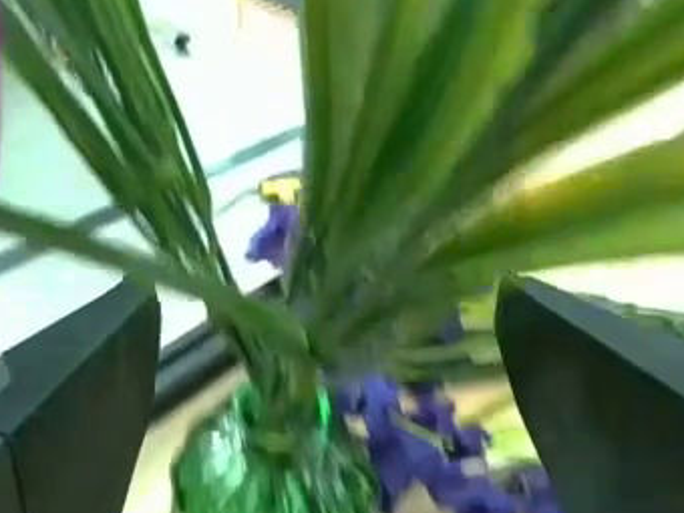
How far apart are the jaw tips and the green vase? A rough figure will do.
Estimated at 4 in.
